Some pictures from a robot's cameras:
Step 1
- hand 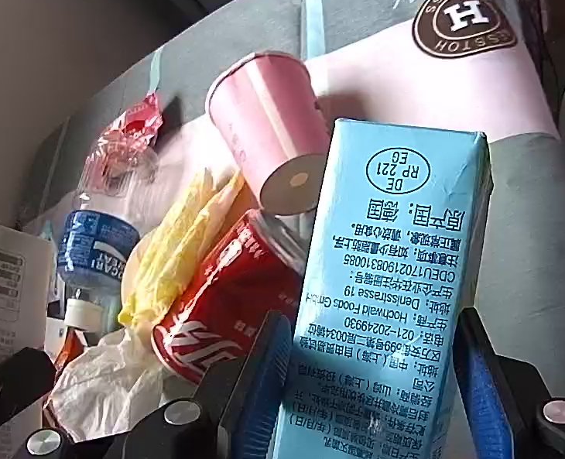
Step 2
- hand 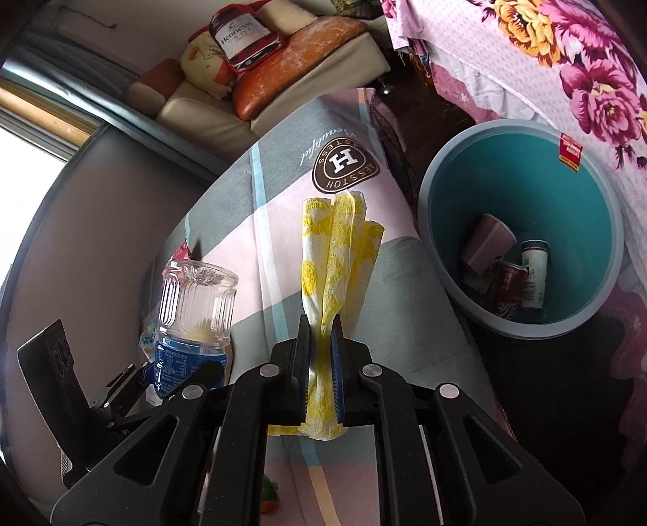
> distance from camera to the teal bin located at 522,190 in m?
0.256
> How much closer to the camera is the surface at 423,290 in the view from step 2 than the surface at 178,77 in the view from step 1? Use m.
0.315
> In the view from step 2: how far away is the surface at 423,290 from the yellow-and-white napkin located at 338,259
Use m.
0.078
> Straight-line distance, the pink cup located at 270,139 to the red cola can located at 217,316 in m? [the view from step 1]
0.099
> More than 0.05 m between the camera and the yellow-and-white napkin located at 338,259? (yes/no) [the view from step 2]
Yes.
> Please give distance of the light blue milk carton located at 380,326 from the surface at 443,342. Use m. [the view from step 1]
0.014
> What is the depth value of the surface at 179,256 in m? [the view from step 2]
0.377
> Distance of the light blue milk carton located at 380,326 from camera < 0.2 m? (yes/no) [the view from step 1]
Yes.
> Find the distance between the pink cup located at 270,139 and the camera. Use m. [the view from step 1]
0.260
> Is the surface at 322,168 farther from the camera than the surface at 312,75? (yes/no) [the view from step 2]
No.
